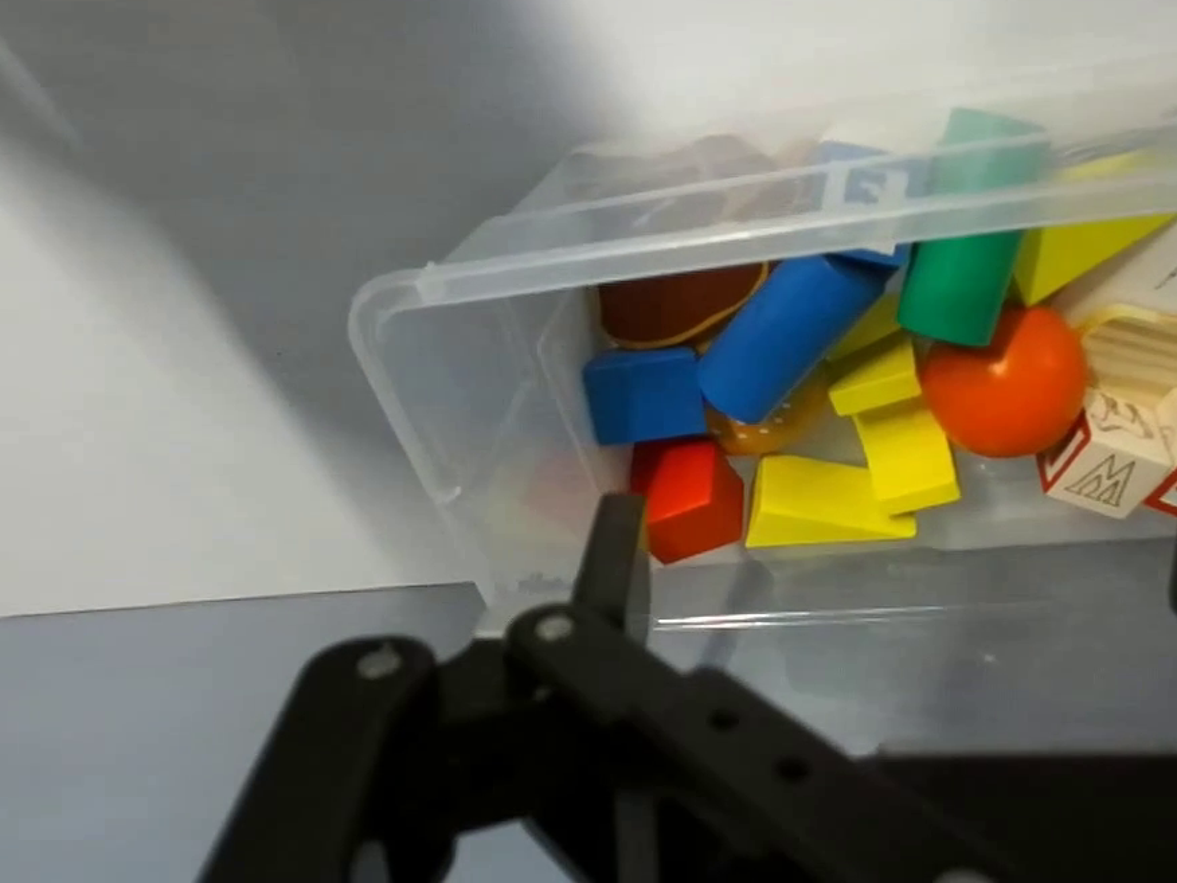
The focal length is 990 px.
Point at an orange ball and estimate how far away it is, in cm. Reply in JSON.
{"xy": [1003, 379], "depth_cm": 30.2}
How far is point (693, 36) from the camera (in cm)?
28.9
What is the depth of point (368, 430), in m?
0.408
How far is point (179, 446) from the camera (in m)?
0.421
